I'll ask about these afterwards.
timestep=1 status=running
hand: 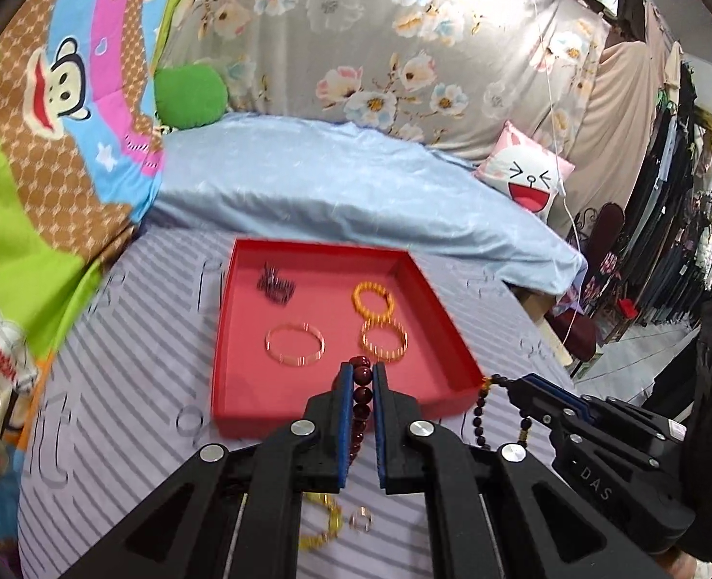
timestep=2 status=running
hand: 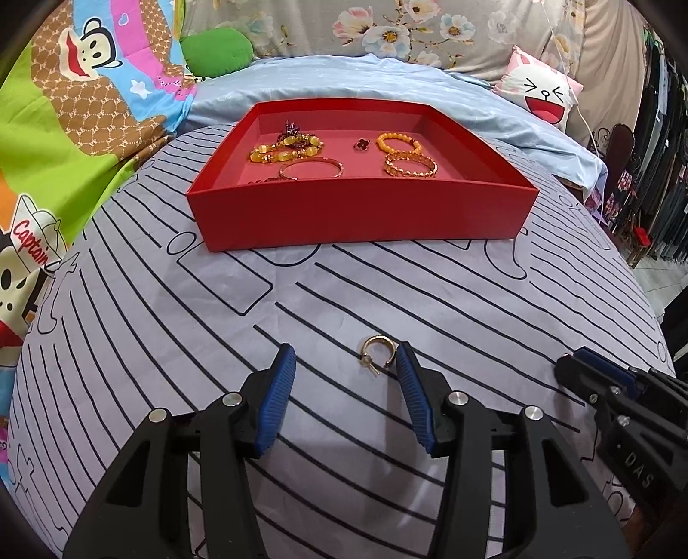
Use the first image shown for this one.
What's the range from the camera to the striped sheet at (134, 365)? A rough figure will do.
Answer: 226 mm, roughly.
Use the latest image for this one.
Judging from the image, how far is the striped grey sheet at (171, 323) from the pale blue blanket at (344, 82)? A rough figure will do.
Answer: They're about 579 mm apart.
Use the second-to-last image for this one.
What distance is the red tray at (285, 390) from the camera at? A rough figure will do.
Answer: Roughly 258 mm.
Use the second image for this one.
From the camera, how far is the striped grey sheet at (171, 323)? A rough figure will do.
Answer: Estimated at 131 mm.
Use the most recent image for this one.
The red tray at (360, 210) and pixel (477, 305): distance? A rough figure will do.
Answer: Estimated: 92 mm.
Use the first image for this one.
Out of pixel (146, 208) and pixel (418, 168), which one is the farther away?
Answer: Pixel (418, 168) is deeper.
